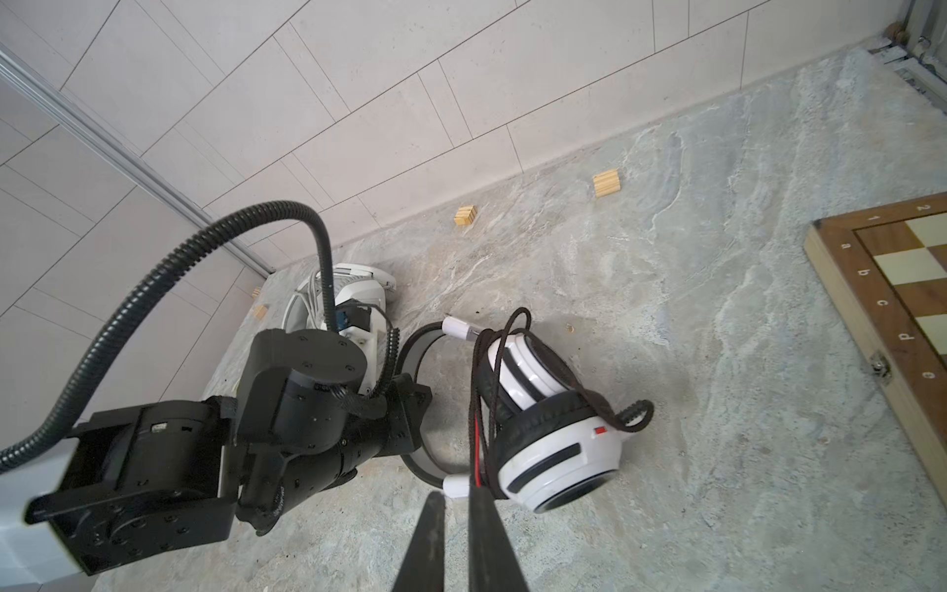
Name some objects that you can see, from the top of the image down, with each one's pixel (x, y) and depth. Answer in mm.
- small wooden block: [607, 182]; 440 mm
- small wooden block: [465, 215]; 561 mm
- white and black headphones: [545, 441]; 211 mm

